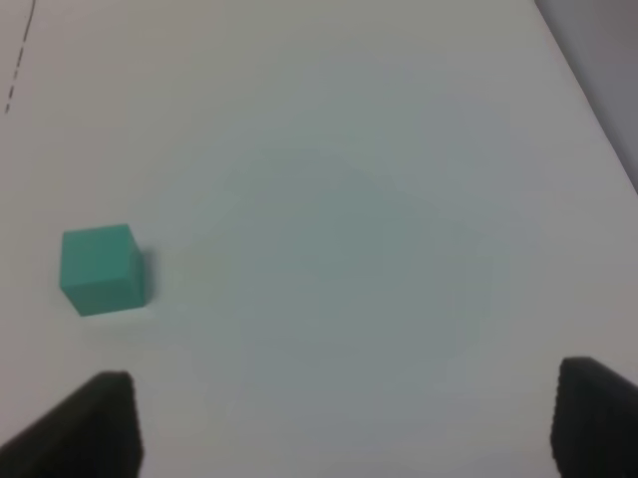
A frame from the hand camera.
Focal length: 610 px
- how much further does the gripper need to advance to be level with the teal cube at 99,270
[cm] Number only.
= 24.5
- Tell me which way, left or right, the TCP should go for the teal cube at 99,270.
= left
